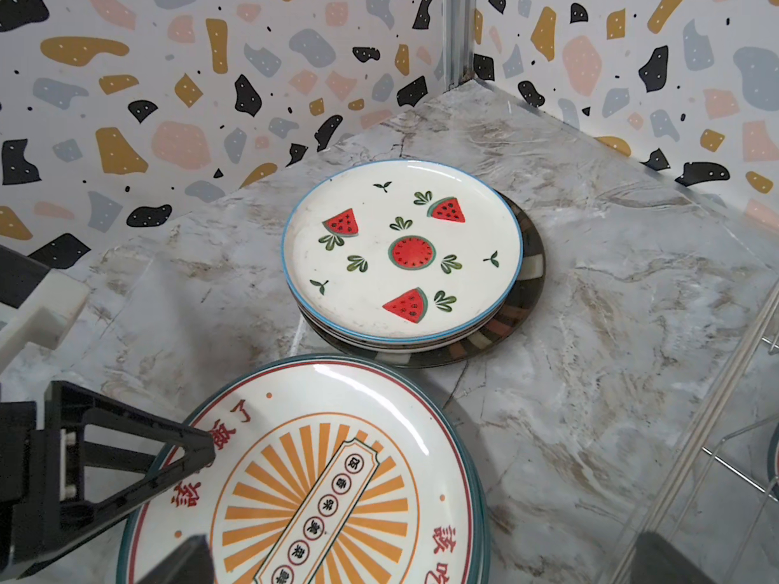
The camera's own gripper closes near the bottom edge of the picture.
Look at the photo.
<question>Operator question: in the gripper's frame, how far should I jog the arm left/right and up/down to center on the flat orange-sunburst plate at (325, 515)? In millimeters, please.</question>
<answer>Left 63mm and down 136mm.</answer>
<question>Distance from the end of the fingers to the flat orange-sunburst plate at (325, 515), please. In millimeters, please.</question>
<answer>194mm.</answer>
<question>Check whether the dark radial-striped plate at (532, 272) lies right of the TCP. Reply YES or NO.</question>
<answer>YES.</answer>
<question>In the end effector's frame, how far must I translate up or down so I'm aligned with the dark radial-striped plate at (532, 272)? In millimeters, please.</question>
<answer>Down 45mm.</answer>
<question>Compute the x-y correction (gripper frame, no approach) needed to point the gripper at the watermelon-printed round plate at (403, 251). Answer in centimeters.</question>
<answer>Left 2.1cm and down 3.4cm.</answer>
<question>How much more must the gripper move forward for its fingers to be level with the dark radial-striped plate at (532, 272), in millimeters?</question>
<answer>279mm.</answer>
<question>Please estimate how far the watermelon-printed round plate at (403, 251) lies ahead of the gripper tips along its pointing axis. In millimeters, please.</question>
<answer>295mm.</answer>
